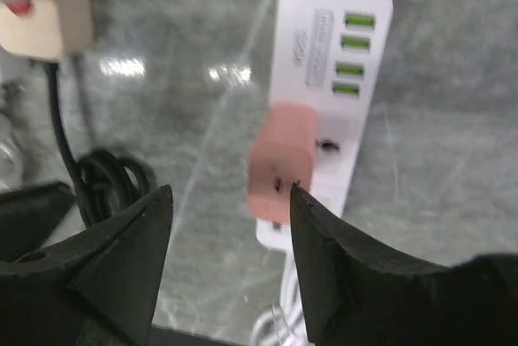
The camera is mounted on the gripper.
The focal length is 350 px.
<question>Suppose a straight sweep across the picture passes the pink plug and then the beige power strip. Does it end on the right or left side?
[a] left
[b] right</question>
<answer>[a] left</answer>
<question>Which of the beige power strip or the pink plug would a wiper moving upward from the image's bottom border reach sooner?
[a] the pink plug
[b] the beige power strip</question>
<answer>[a] the pink plug</answer>
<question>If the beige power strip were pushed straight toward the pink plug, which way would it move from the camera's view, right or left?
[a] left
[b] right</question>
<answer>[b] right</answer>
